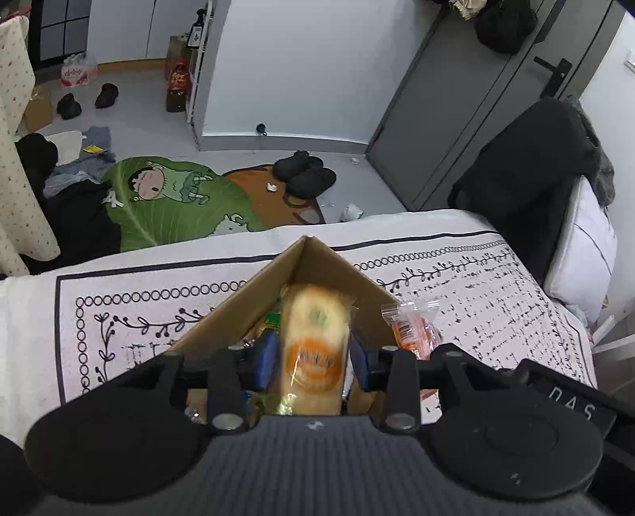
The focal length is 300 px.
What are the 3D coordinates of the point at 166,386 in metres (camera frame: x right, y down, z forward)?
(-0.041, 0.034, 0.070)

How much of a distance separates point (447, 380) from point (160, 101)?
1797mm

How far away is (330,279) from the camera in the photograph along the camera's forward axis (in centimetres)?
26.3

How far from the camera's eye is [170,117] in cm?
123.4

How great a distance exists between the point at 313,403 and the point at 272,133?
1326 millimetres

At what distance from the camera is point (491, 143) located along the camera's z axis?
548 millimetres

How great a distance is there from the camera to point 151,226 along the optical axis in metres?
0.826

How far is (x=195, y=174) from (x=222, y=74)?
412 mm

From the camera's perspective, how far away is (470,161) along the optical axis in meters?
1.050

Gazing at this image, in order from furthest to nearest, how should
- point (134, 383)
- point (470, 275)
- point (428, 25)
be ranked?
1. point (428, 25)
2. point (470, 275)
3. point (134, 383)

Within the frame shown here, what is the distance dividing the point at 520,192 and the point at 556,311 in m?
0.254

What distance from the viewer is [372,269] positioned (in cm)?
37.9

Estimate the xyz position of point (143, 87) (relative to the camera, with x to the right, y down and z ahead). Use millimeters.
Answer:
(-1061, -1098, 1357)

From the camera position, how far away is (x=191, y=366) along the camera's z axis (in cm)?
8.7

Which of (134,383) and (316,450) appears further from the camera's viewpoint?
(134,383)

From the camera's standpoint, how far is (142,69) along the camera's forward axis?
4.933 ft

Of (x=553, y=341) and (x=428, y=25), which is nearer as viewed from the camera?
(x=553, y=341)
